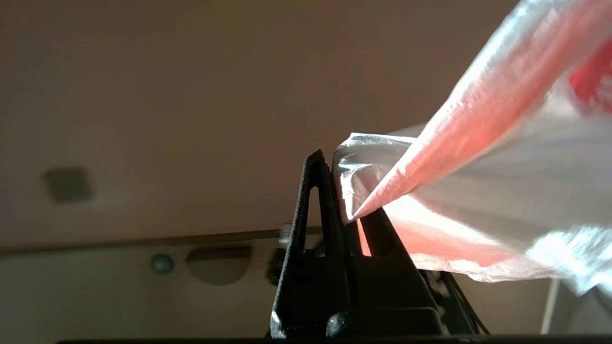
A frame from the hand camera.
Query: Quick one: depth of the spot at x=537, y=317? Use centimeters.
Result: 93.2
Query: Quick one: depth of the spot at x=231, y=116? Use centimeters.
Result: 69.0
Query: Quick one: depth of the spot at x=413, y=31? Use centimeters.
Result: 60.5
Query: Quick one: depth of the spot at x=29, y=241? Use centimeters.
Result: 83.6
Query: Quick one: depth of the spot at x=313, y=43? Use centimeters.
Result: 61.8
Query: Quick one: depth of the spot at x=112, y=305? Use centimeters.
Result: 94.6
